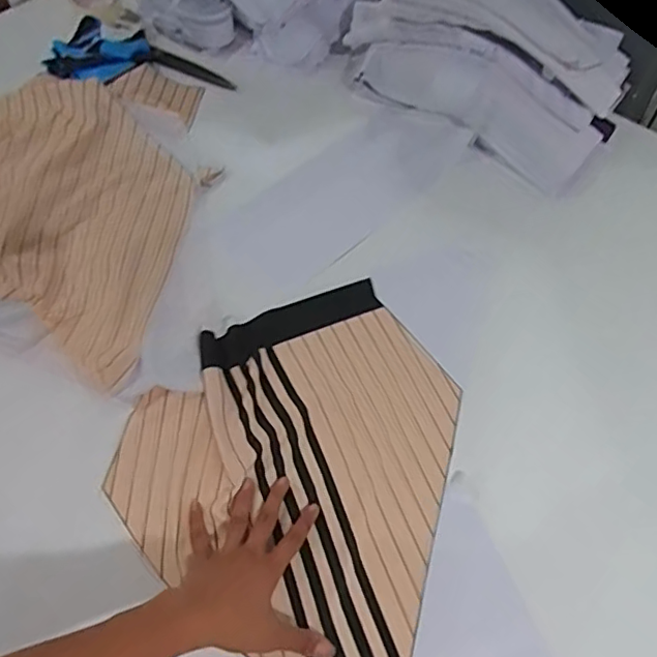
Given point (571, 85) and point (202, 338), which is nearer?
point (202, 338)

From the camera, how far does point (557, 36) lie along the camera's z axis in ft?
2.92

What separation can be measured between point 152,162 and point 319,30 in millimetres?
455

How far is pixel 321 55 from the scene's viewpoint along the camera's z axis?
1070mm

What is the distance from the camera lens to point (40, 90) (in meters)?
0.90

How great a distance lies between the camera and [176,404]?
664 mm

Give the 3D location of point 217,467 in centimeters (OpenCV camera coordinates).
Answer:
(-11.6, 14.6, 62.6)

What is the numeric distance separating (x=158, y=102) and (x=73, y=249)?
33.5cm

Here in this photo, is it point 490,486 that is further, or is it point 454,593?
point 490,486

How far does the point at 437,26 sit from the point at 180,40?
1.498 feet

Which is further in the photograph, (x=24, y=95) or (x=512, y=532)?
(x=24, y=95)

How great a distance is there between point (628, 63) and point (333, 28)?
518 millimetres

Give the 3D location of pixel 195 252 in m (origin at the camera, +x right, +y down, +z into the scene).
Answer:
(-0.170, -0.096, 0.770)

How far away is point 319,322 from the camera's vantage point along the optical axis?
0.74 m

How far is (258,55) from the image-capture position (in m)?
1.08

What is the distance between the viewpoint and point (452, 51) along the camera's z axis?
0.95m

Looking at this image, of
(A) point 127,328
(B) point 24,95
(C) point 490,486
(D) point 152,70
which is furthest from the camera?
(D) point 152,70

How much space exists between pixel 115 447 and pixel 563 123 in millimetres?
811

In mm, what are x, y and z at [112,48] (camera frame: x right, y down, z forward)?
(-380, -493, 1074)

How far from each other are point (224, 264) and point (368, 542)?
1.247ft

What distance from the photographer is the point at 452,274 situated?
808mm

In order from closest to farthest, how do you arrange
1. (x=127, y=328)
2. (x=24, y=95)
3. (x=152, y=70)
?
(x=127, y=328), (x=24, y=95), (x=152, y=70)

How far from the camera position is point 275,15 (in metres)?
1.02
